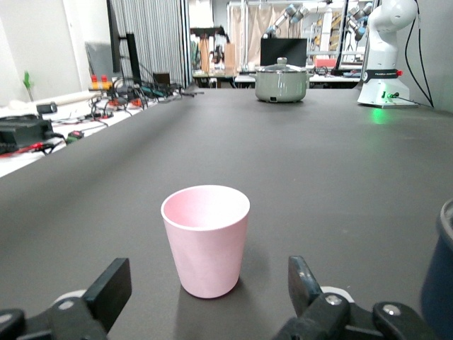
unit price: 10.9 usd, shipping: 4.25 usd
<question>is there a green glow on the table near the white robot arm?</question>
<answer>yes, there's a green glow on the table by the arm's base.</answer>
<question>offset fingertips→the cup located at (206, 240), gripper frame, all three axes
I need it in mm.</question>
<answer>7 millimetres left, 7 millimetres up, 45 millimetres forward</answer>
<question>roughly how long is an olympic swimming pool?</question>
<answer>50 metres</answer>
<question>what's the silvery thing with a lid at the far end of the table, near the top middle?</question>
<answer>a cooking pot</answer>
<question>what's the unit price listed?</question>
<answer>the unit price is 10.9 usd.</answer>
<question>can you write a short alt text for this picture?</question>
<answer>a robot gripper's view of a long dark grey table in a cluttered lab.</answer>
